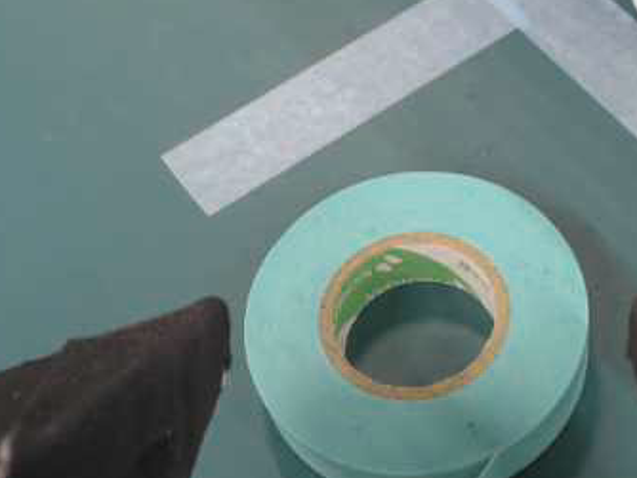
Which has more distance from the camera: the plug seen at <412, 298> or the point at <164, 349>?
not in this picture
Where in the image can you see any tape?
<420, 330>
